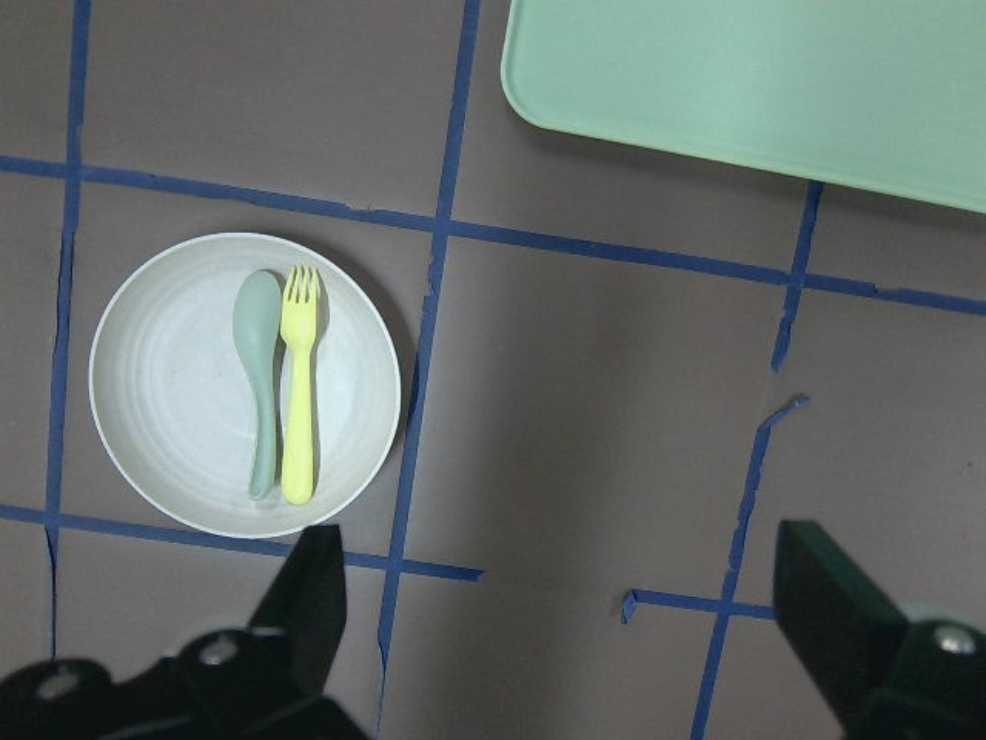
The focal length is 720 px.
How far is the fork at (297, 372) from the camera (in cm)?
47.9
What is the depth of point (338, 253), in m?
0.478
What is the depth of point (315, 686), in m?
0.119
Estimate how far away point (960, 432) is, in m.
0.504
